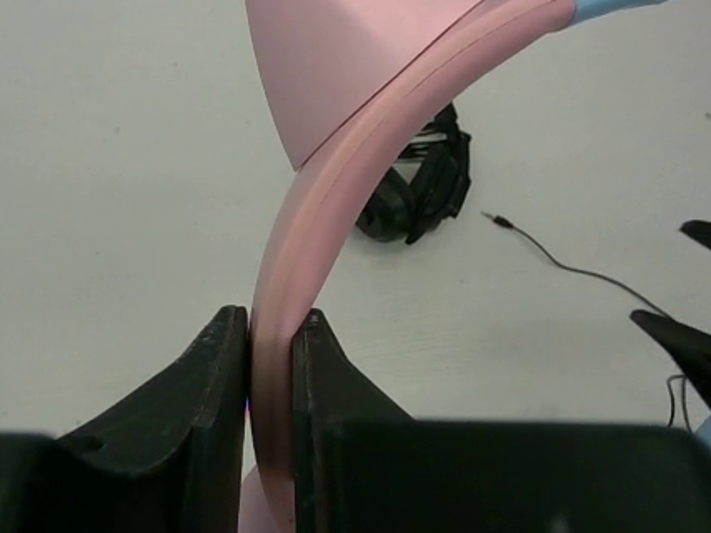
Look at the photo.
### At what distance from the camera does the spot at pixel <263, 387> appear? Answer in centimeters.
12.4 centimeters.

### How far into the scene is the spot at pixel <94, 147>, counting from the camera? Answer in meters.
0.620 meters.

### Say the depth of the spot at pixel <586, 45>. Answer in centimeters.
80.4 centimeters.

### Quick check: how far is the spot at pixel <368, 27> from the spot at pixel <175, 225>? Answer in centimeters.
52.7 centimeters.

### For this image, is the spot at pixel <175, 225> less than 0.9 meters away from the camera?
Yes.

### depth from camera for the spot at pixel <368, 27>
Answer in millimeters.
117 millimeters.

